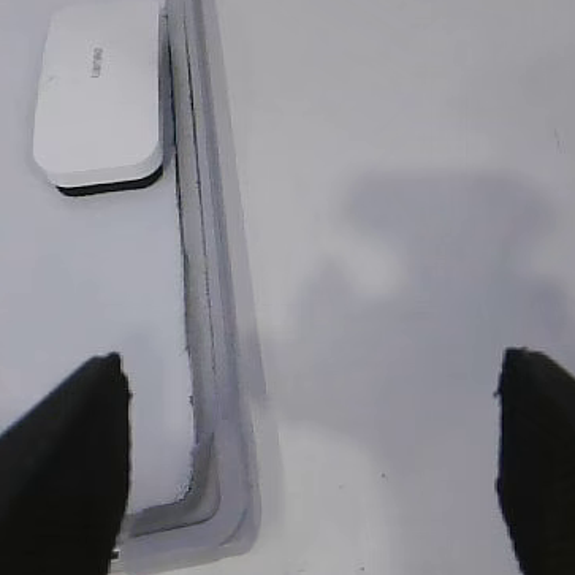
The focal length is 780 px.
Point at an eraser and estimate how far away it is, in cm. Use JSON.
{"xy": [100, 99], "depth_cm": 39.4}
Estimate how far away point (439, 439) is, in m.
0.31
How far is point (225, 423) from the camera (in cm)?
30.8
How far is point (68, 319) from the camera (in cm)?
34.5
